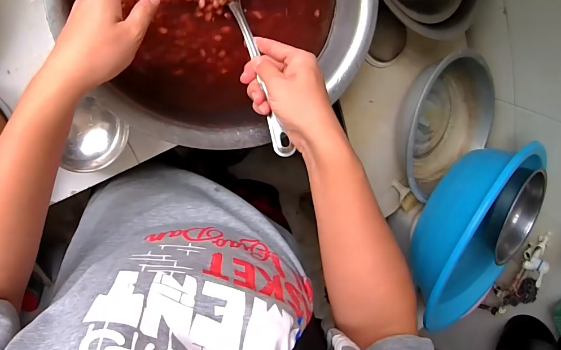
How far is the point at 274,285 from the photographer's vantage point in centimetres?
32.8

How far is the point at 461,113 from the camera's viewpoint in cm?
72.4

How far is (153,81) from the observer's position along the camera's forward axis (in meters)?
0.410

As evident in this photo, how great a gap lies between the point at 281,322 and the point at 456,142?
0.648m

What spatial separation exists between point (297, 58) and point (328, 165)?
0.376ft

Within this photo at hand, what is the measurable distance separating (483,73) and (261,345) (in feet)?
2.209

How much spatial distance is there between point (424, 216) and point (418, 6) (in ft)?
1.231

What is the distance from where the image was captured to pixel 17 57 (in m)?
0.365

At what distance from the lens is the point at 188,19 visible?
406mm

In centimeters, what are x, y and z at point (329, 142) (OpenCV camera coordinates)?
(5.0, -3.2, 34.7)

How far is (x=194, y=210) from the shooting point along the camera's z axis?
44.2cm

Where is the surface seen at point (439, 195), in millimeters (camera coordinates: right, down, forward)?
(306, 43, 613)

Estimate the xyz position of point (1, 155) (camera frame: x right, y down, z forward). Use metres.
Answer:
(-0.216, -0.012, 0.209)

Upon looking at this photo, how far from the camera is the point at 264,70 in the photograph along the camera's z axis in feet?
1.199

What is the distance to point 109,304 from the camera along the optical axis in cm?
21.9

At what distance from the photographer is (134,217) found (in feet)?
1.347
